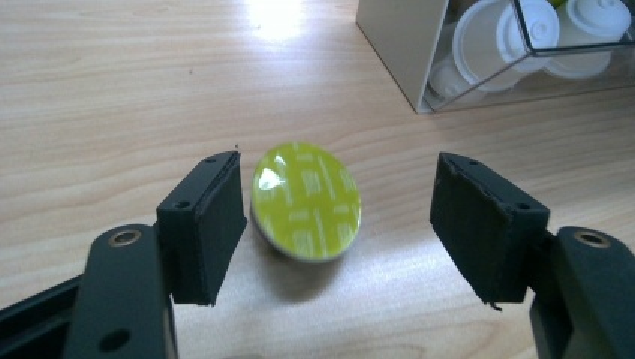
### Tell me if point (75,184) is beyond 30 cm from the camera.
No.

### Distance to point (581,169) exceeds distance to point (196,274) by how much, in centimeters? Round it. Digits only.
14

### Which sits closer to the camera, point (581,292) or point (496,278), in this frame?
point (581,292)

